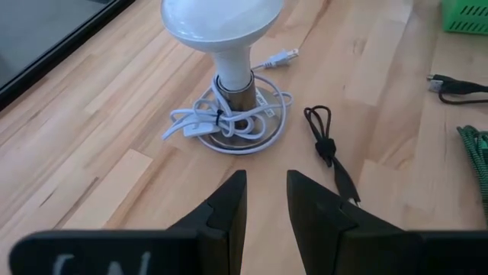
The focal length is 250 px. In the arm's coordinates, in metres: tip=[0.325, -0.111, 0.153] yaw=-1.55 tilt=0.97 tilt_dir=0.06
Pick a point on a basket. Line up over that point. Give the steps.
Basket: pixel (465, 12)
Where the gripper would land: (265, 255)
Error right in the image ~ 0.295 m
Error up in the image ~ 0.301 m
Image right, in the arm's axes = (cos(yaw), sin(yaw)) = (cos(-1.55), sin(-1.55)) = (0.021, -1.000)
Image up, in the arm's axes = (-sin(yaw), cos(yaw)) = (1.000, 0.021)
Move = error right * image right + error up * image up = 0.295 * (0.021, -1.000) + 0.301 * (1.000, 0.021) = (0.307, -0.289) m
Target = tip + move = (0.325, -0.111) + (0.307, -0.289) = (0.632, -0.400) m
Distance to move = sqrt(0.307**2 + (-0.289)**2) = 0.422 m
Lined up to begin with (within 0.02 m)? 0.422 >= 0.02, so no
